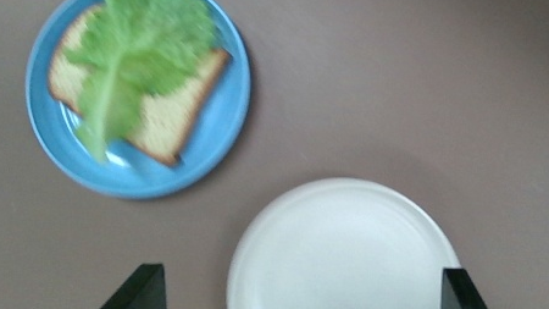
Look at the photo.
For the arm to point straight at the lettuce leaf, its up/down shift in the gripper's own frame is 8.5 cm up.
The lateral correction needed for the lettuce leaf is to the left.
